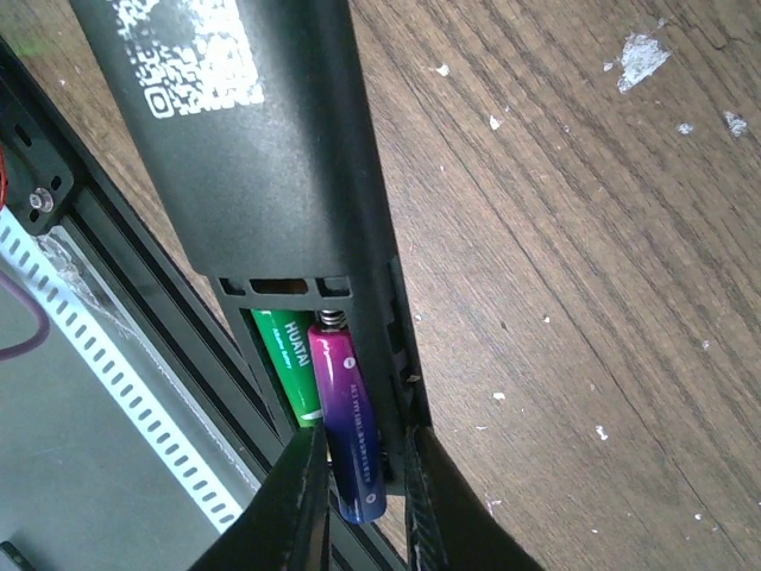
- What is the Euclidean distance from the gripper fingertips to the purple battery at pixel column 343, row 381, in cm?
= 2.2
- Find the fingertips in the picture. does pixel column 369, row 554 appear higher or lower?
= Lower
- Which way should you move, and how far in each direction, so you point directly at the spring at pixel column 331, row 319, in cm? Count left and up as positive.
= +1.0, +3.2
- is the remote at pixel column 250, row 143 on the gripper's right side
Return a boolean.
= False
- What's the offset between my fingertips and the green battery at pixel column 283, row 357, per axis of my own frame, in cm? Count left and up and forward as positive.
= +1.9, +2.3, +0.1
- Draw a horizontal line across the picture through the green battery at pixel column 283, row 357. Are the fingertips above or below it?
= Below
